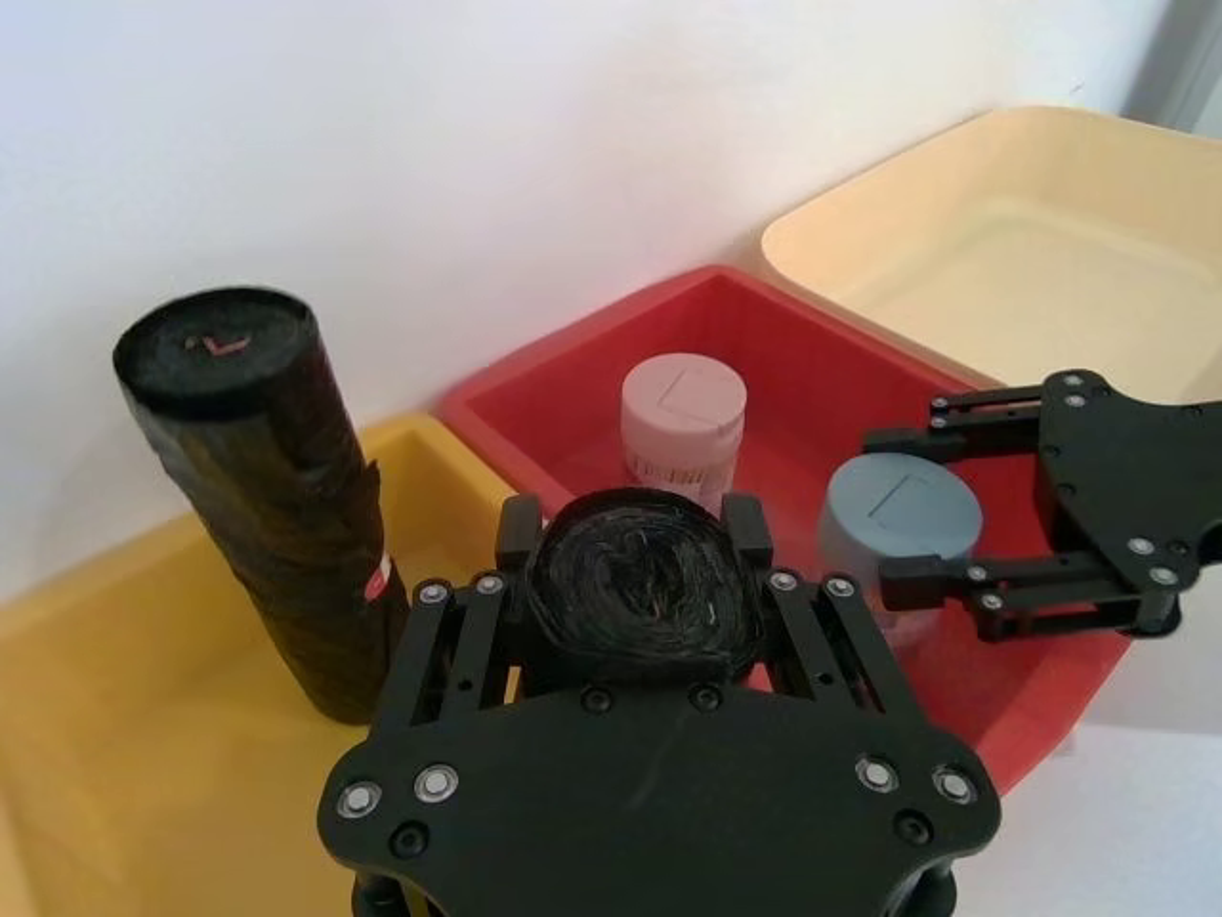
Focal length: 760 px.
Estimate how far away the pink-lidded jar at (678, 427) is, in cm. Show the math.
Real size ≈ 4.6 cm
Edge pixels: (622, 414), (739, 441)
Size in pixels = sqrt((739 - 622)^2 + (441 - 414)^2) = 120 px
Depth = focal length * real size / size in pixels = 760 * 4.6 / 120 = 29.1 cm
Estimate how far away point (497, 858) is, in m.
0.100
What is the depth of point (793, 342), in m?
0.370
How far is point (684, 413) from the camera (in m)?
0.285
